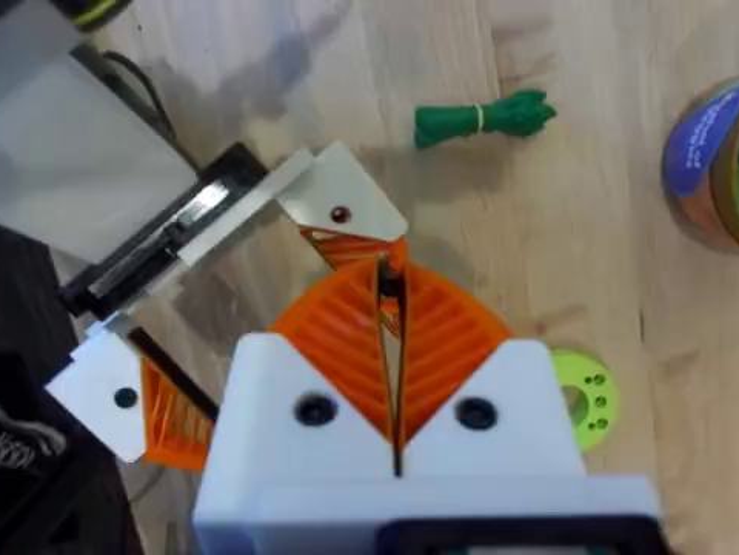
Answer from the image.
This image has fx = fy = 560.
What's the camera depth reading for the surface at (36, 225)?
It's about 19.9 cm away.
distance camera the surface at (356, 114)
About 42.4 cm.
Give me the depth of the surface at (661, 290).
45.9 cm.
The surface at (330, 99) — depth?
42.1 cm, roughly.
